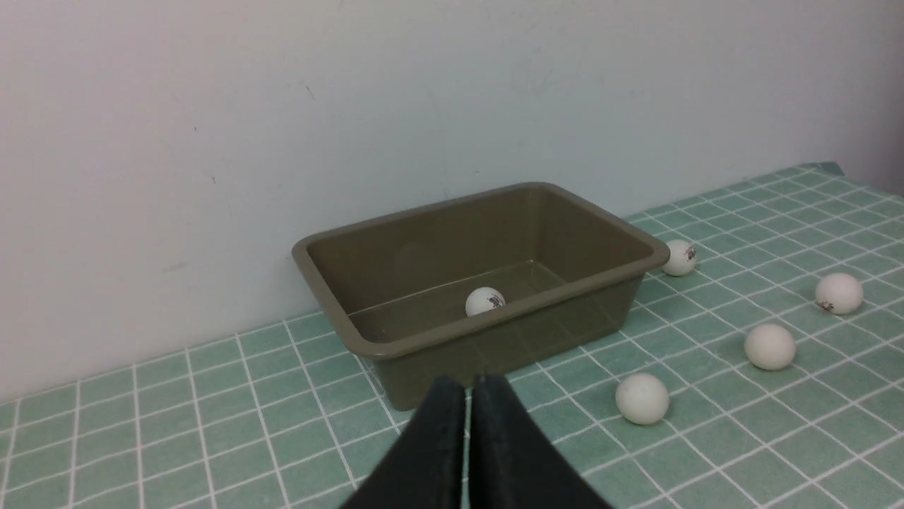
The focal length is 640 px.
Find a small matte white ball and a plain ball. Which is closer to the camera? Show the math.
Small matte white ball: at (641, 394), depth: about 49.5 cm
Plain ball: at (839, 288), depth: about 61.2 cm
Compare the depths: 49.5 < 61.2
Closer: small matte white ball
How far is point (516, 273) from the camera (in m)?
0.74
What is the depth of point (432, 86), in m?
0.65
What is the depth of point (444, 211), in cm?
68.7
